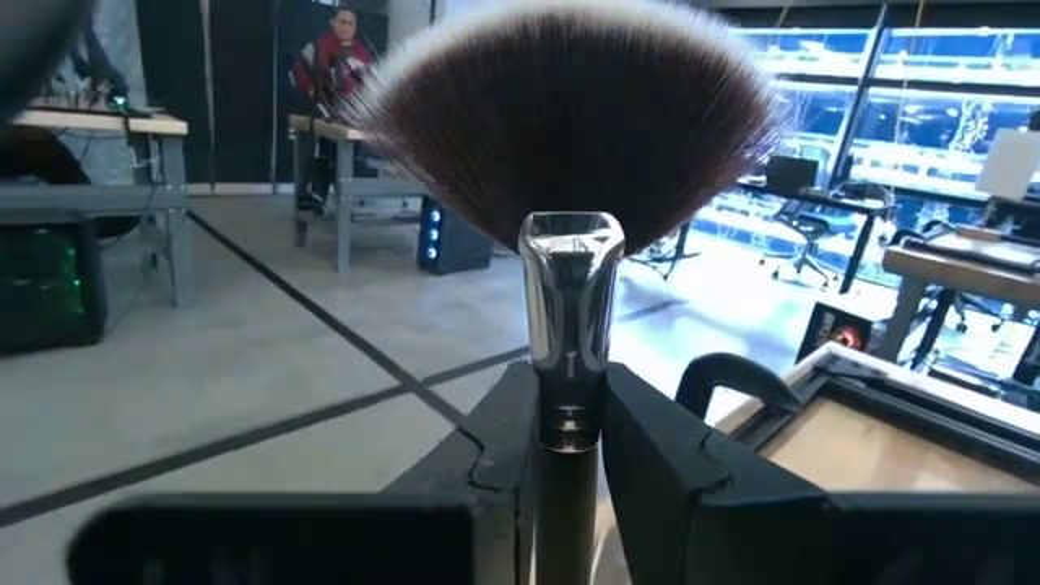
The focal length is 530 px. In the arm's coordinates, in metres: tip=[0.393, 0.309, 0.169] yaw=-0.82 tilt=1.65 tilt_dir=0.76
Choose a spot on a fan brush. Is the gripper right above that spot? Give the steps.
Fan brush: pixel (559, 132)
Spot straight below the gripper: (572, 389)
Offset right in the image ≈ -0.008 m
Offset up in the image ≈ 0.000 m
Image right, in the arm's axes = (cos(yaw), sin(yaw)) = (cos(-0.82), sin(-0.82)) = (0.682, -0.731)
Image up, in the arm's axes = (-sin(yaw), cos(yaw)) = (0.731, 0.682)
Move = offset right × image right + offset up × image up = -0.008 × (0.682, -0.731) + 0.000 × (0.731, 0.682) = (-0.005, 0.006) m
Target = tip + move = (0.393, 0.309) + (-0.005, 0.006) = (0.388, 0.315) m
Length of the move = √((-0.005)² + 0.006²) = 0.008 m
Lined up (within 0.02 m)? 0.008 < 0.02, so yes
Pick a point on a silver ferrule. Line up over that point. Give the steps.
Silver ferrule: pixel (566, 426)
Spot straight below the gripper: (572, 389)
Offset right in the image ≈ -0.002 m
Offset up in the image ≈ -0.016 m
Image right, in the arm's axes = (cos(yaw), sin(yaw)) = (cos(-0.82), sin(-0.82)) = (0.682, -0.731)
Image up, in the arm's axes = (-sin(yaw), cos(yaw)) = (0.731, 0.682)
Move = offset right × image right + offset up × image up = -0.002 × (0.682, -0.731) + (-0.016) × (0.731, 0.682) = (-0.013, -0.009) m
Target = tip + move = (0.393, 0.309) + (-0.013, -0.009) = (0.380, 0.300) m
Length of the move = √((-0.013)² + (-0.009)²) = 0.016 m
Already lined up (within 0.02 m)? 0.016 < 0.02, so yes
